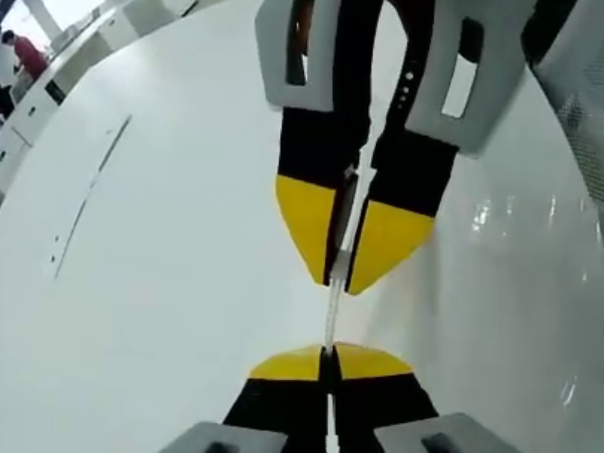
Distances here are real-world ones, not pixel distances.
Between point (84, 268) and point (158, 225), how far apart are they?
0.427ft

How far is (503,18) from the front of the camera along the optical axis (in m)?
0.051

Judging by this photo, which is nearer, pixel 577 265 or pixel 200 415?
pixel 577 265

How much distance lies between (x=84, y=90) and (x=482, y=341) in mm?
1062

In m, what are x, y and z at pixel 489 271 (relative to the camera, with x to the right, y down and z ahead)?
(0.120, 0.032, 0.176)

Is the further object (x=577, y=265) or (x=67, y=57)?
(x=67, y=57)

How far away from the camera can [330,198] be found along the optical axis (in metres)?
0.102

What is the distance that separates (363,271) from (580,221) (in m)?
0.185

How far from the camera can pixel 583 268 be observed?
0.148 m

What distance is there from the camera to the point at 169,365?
0.220 metres

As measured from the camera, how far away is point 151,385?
0.710 feet

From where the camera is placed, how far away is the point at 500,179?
20.1 centimetres

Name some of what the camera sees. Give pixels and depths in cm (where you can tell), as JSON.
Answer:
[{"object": "white table", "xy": [134, 331], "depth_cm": 24.6}, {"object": "clear plastic zip bag", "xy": [331, 312]}, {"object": "thin strip", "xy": [90, 197], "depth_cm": 38.0}]

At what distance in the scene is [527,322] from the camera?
0.499ft

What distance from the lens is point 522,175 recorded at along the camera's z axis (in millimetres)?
195

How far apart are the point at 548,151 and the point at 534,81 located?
96 millimetres

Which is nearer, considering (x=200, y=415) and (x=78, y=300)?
(x=200, y=415)

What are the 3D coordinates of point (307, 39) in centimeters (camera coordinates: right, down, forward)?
(0.1, -5.5, 8.1)
